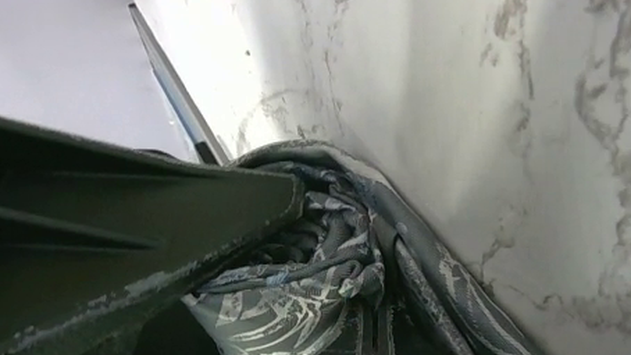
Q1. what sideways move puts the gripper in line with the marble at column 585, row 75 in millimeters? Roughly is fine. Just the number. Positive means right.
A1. +25

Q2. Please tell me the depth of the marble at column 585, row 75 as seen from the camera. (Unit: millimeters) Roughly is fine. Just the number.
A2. 64

